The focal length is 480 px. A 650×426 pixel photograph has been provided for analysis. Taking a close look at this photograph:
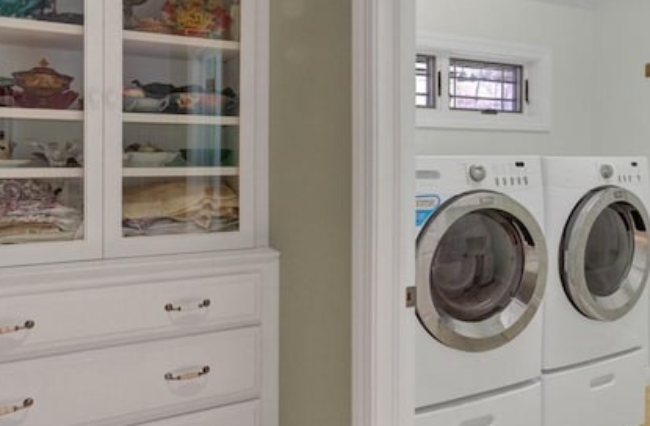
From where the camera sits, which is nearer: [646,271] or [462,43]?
[646,271]

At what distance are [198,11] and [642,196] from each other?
2019mm

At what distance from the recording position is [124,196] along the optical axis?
5.09ft

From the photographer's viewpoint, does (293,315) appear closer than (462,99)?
Yes

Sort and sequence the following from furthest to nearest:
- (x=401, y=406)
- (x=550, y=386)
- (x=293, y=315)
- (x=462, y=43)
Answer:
1. (x=462, y=43)
2. (x=550, y=386)
3. (x=293, y=315)
4. (x=401, y=406)

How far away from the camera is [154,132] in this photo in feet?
5.30

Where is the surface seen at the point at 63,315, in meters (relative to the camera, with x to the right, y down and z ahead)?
(-0.78, 0.30, 1.41)

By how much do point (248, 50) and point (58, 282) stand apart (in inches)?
38.8

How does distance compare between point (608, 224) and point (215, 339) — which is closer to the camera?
point (215, 339)

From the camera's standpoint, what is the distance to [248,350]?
1.69 metres

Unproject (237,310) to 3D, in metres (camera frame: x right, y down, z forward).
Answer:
(-0.30, 0.33, 1.66)

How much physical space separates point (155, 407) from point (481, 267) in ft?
4.02

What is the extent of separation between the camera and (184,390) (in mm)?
1590

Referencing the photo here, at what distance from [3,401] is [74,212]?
1.86 ft

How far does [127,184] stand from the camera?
1560 mm

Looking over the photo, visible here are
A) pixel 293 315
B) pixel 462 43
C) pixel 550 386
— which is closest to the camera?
pixel 293 315

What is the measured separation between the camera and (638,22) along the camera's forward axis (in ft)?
9.58

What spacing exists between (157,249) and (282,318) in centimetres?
49

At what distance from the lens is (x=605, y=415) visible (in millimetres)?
2104

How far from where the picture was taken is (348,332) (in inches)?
50.6

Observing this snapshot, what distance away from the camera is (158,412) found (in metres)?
1.56

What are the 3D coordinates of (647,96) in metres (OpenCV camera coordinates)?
(1.93, -0.71, 2.93)

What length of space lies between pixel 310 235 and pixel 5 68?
109 centimetres
